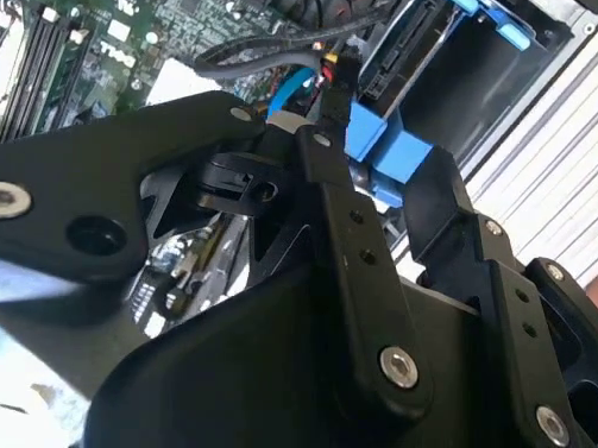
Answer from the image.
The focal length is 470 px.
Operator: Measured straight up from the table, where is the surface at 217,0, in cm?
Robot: 1.6
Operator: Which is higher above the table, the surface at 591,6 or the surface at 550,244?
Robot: surface at 591,6
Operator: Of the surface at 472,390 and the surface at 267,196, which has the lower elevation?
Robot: surface at 267,196
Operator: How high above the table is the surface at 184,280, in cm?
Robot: 4.6
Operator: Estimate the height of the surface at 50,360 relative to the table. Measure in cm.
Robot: 32.9
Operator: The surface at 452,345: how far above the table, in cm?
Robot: 31.3
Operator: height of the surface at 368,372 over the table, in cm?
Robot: 32.9
